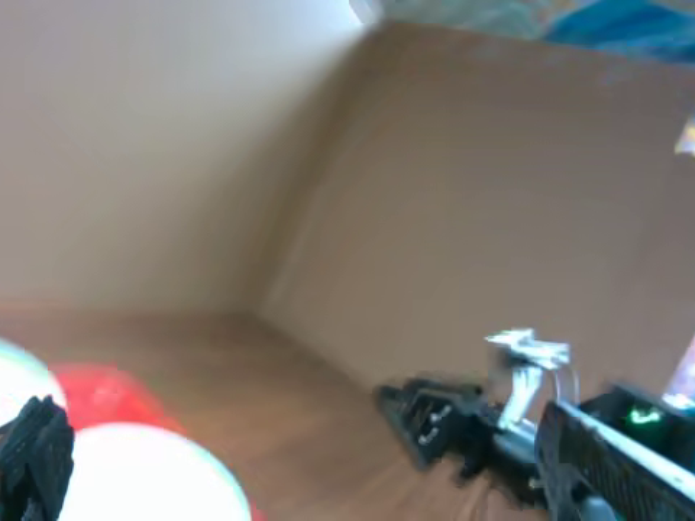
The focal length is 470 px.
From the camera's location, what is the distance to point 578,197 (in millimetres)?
854

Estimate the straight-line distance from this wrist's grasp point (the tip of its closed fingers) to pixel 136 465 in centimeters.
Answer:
42.0

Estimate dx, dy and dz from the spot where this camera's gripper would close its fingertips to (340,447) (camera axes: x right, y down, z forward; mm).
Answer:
(-1, 248, 611)

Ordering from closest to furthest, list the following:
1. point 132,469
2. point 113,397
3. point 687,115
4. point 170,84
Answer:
point 132,469
point 113,397
point 170,84
point 687,115

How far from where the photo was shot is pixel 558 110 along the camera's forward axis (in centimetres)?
88.4

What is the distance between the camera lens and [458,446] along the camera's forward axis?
390mm

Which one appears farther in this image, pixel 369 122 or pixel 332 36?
pixel 369 122

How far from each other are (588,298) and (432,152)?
398 mm

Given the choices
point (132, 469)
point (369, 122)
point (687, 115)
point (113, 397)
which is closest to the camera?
point (132, 469)

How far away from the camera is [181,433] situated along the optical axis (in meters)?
0.538

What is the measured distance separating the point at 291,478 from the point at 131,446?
21.0cm

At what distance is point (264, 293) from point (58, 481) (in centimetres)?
104.5

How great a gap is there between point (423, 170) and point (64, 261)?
0.685m

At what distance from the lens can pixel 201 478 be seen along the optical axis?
1.465 feet

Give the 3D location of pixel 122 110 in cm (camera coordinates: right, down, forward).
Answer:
(-31.5, -21.0, 62.9)

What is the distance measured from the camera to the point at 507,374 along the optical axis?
0.411m

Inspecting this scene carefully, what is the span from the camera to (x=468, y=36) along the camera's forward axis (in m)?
0.976

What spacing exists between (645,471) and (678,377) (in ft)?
2.781

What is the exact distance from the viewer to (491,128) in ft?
3.057

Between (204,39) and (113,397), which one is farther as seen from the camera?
(204,39)

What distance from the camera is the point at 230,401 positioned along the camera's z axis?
2.184 feet

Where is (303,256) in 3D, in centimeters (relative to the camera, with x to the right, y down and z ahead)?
(-10.6, -0.8, 110.7)

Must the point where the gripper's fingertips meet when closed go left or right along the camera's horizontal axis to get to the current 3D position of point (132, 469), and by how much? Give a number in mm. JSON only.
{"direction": "left", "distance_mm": 194}

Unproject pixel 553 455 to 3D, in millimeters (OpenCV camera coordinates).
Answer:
(39, 37, 93)

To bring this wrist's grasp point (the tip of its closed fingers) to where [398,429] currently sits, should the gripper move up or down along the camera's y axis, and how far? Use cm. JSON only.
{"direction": "down", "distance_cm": 10.9}

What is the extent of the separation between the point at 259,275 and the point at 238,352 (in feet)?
0.863

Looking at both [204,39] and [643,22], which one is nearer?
[204,39]
